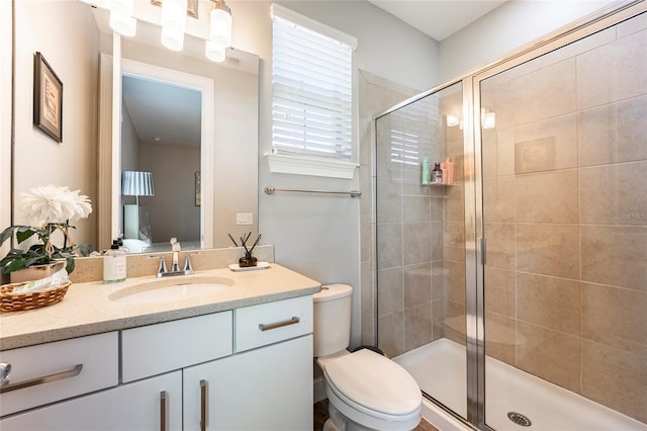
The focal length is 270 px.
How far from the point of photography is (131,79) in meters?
1.21

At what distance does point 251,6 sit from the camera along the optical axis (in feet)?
4.85

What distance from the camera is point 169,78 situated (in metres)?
1.28

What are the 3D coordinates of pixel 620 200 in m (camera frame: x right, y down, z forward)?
(1.52, -0.08, 1.39)

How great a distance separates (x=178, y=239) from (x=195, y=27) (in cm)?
104

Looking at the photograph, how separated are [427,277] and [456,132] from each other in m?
1.09

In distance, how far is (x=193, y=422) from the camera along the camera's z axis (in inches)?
32.1

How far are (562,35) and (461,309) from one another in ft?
5.10

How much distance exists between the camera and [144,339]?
0.74 metres

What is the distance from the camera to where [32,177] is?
0.94 meters

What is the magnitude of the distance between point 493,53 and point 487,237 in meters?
1.37

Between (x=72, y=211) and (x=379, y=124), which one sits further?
(x=379, y=124)

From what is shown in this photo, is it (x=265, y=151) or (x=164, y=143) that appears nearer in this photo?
(x=164, y=143)

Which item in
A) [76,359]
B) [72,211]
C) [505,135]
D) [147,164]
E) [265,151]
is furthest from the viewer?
[505,135]

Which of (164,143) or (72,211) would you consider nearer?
(72,211)

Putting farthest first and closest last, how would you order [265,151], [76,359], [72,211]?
1. [265,151]
2. [72,211]
3. [76,359]

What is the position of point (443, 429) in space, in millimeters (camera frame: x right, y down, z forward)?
(641, 1144, 1451)

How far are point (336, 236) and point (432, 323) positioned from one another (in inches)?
42.0

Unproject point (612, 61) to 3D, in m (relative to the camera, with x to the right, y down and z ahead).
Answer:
(1.49, -0.79, 1.40)

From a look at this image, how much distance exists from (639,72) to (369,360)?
1.94 m

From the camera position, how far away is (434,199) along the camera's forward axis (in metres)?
2.10

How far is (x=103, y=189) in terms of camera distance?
3.81 feet

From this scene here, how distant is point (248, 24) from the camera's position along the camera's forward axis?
58.4 inches
